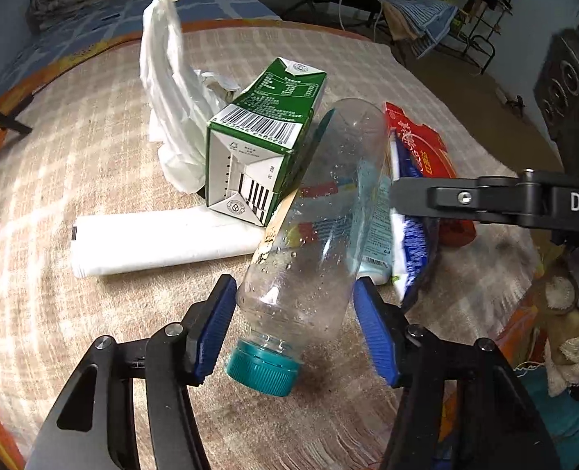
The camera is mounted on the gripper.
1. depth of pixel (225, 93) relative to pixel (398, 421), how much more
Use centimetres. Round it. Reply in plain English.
The depth of pixel (225, 93) exceeds that of pixel (398, 421) by 12 centimetres.
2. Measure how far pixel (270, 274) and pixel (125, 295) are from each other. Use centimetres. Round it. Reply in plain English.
The distance from pixel (270, 274) to pixel (125, 295) is 10 centimetres.
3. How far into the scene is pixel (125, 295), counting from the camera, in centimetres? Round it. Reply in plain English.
The scene depth at pixel (125, 295) is 13 centimetres.
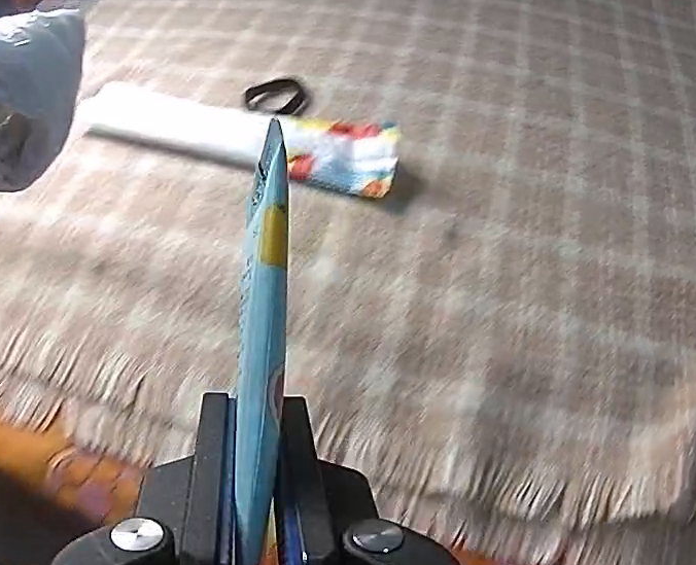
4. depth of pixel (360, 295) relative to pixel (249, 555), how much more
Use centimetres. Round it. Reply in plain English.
The depth of pixel (360, 295) exceeds that of pixel (249, 555) by 21 centimetres.
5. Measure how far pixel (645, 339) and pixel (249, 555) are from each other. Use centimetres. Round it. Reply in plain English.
The distance from pixel (645, 339) to pixel (249, 555) is 25 centimetres.
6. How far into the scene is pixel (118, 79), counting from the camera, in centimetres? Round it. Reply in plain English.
The scene depth at pixel (118, 79) is 41 centimetres.
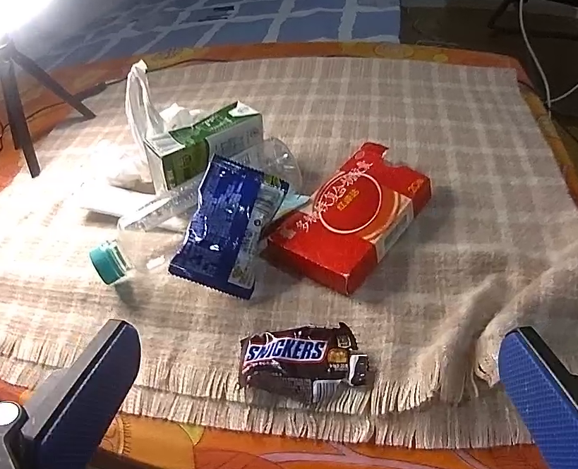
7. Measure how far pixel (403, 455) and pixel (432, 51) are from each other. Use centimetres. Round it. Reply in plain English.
The distance from pixel (403, 455) to pixel (432, 51) is 60 centimetres.
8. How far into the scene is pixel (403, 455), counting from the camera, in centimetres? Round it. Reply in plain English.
The scene depth at pixel (403, 455) is 24 centimetres.
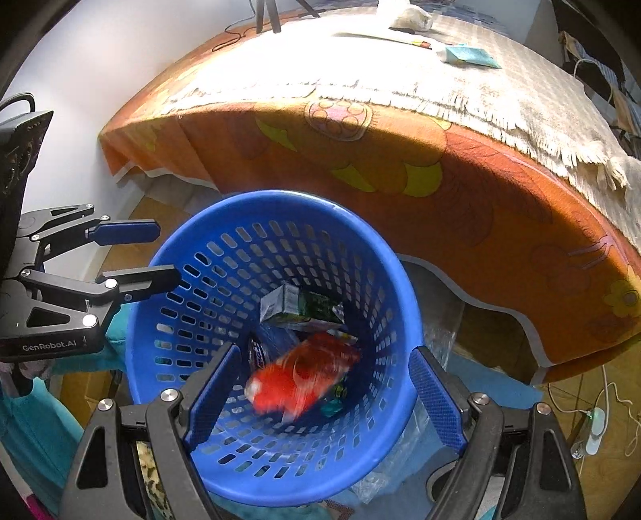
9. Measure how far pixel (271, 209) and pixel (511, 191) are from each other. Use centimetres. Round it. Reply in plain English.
The distance from pixel (271, 209) to pixel (511, 191) is 19 centimetres.
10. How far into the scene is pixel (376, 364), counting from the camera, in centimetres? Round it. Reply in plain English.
The scene depth at pixel (376, 364) is 28 centimetres.
